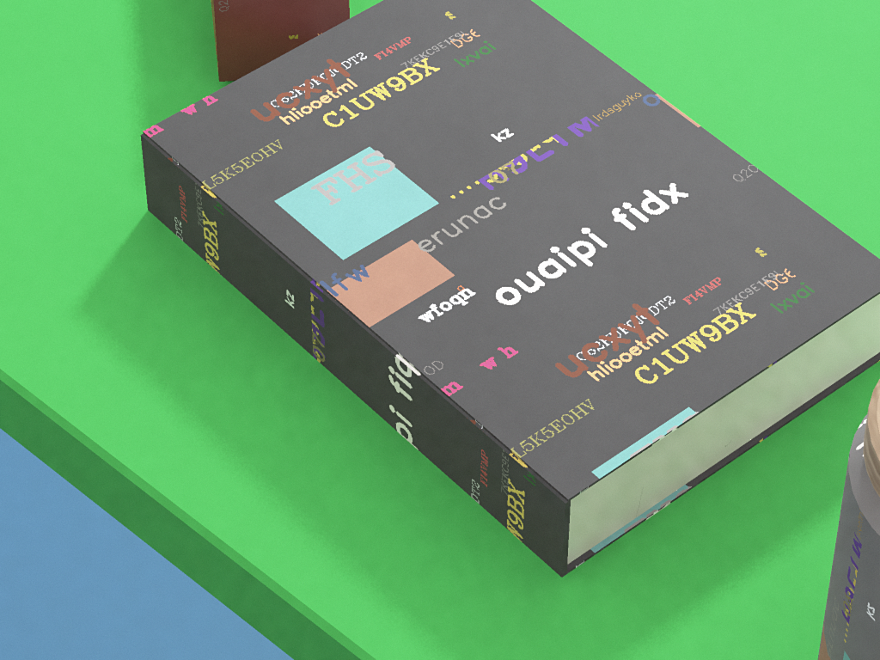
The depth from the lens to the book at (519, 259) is 36 inches.
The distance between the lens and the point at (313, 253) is 36 inches.
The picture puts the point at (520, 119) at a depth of 38 inches.
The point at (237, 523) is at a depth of 35 inches.
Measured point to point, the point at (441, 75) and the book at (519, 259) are 3 inches apart.
